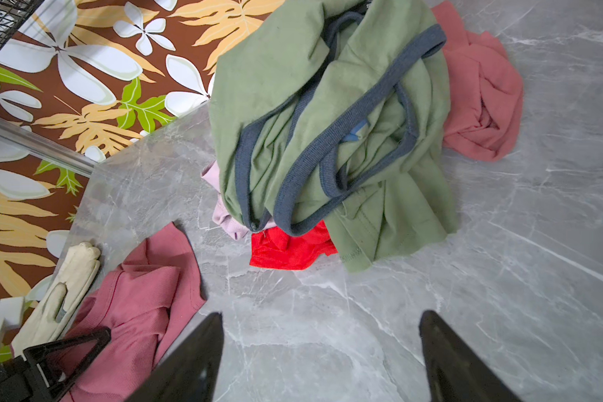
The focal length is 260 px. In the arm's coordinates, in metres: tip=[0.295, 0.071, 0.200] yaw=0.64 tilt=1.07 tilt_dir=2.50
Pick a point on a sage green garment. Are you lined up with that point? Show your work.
Sage green garment: pixel (395, 214)
Where the gripper would land, going straight down: (414, 334)
Error right in the image: about 0.008 m (as if seen from straight overhead; perspective puts the point's pixel left of the landing spot)
Error up in the image: about 0.094 m
Image right, in the arm's axes = (cos(yaw), sin(yaw)) = (cos(0.64), sin(0.64)) = (0.802, 0.597)
Image up, in the arm's axes = (-sin(yaw), cos(yaw)) = (-0.597, 0.802)
Move = error right * image right + error up * image up = 0.008 * (0.802, 0.597) + 0.094 * (-0.597, 0.802) = (-0.050, 0.080) m
Target = tip + move = (0.295, 0.071) + (-0.050, 0.080) = (0.245, 0.151) m
Length of the move = sqrt((-0.050)^2 + 0.080^2) = 0.094 m
Lined up (within 0.02 m)? 0.094 >= 0.02, so no
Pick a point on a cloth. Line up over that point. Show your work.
Cloth: pixel (147, 300)
Where the gripper would land, going straight down: (414, 334)
Error right in the image: about -0.354 m
Error up in the image: about 0.045 m
Image right, in the arm's axes = (cos(yaw), sin(yaw)) = (cos(0.64), sin(0.64)) = (0.802, 0.597)
Image up, in the arm's axes = (-sin(yaw), cos(yaw)) = (-0.597, 0.802)
Move = error right * image right + error up * image up = -0.354 * (0.802, 0.597) + 0.045 * (-0.597, 0.802) = (-0.311, -0.175) m
Target = tip + move = (0.295, 0.071) + (-0.311, -0.175) = (-0.016, -0.104) m
Length of the move = sqrt((-0.311)^2 + (-0.175)^2) = 0.357 m
Lined up already (within 0.02 m)? 0.357 >= 0.02, so no
